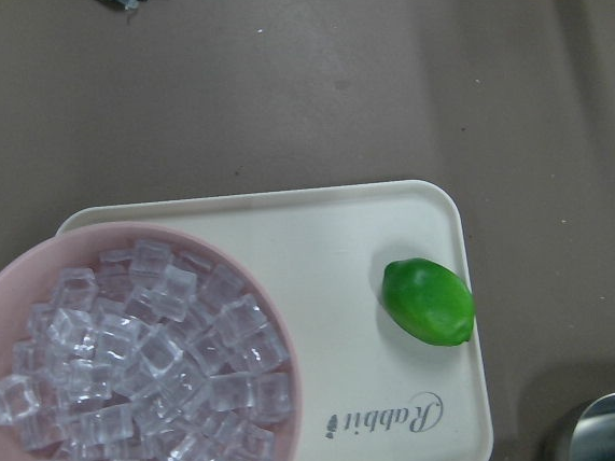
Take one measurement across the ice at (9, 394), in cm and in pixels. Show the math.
Physical size ≈ 2.9 cm
Edge pixels: (3, 377), (18, 420)
Size in the image = sqrt((18 - 3)^2 + (420 - 377)^2) = 46 px
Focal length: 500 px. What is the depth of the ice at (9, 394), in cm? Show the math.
Depth = focal length * physical size / size in the image = 500 * 2.9 / 46 = 31.5 cm
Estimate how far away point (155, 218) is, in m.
0.381
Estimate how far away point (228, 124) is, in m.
0.396
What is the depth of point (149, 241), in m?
0.302
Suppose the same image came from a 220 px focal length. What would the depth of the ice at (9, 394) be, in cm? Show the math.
Depth = focal length * physical size / size in the image = 220 * 2.9 / 46 = 13.9 cm
